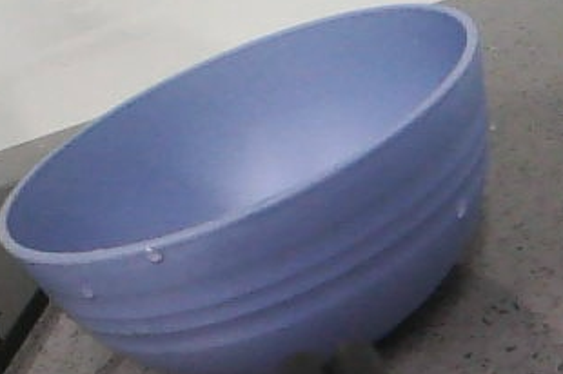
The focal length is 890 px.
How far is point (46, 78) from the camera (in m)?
0.604
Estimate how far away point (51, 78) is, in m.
0.604
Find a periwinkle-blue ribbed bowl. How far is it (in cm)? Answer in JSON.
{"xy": [278, 200], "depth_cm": 19.5}
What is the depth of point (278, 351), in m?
0.222
